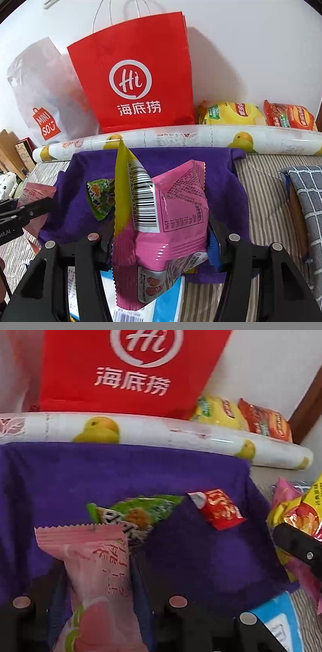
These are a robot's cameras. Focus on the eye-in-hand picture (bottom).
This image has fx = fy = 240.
Operator: The spot at 266,384 is how far from the camera?
Robot: 507 mm
Operator: Checking: how far is the spot at 266,384 from the spot at 100,473?
Robot: 486 mm
Operator: Tell me how far into the scene the spot at 12,474 sits, measured from the camera.
Robot: 192 mm
Operator: What's the depth to the spot at 43,333?
Robot: 185 mm
Operator: How far does the camera sit from the spot at 287,416?
Robot: 634 mm
